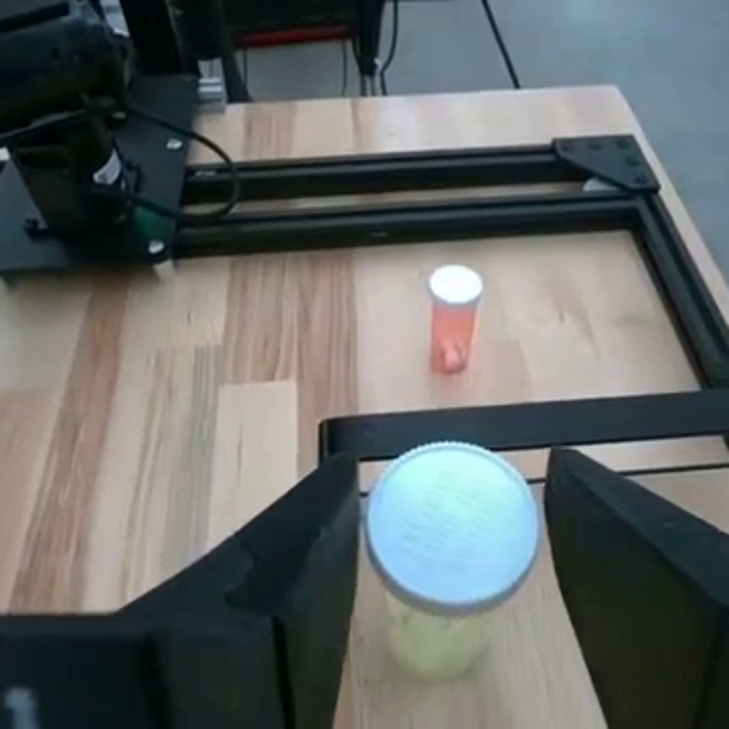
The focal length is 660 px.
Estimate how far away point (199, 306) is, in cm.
40.6
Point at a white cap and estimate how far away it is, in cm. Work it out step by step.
Pixel: (452, 519)
Opposite edges: (452, 444), (452, 614)
Size in the image = 614 - 444 = 170 px
True size ≈ 2.6 cm
Depth = focal length · true size / size in the image = 660 · 2.6 / 170 = 10.1 cm
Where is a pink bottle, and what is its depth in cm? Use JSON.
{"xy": [456, 282], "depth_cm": 33.4}
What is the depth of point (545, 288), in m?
0.41
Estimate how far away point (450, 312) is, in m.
0.33
